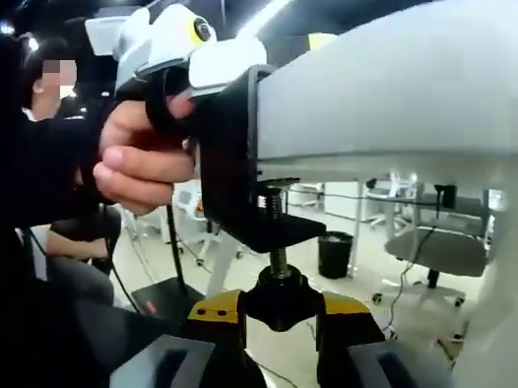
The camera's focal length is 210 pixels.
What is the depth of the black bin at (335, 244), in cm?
142.9
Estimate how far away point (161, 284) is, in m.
0.93
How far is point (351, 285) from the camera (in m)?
1.21
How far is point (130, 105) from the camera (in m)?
0.10
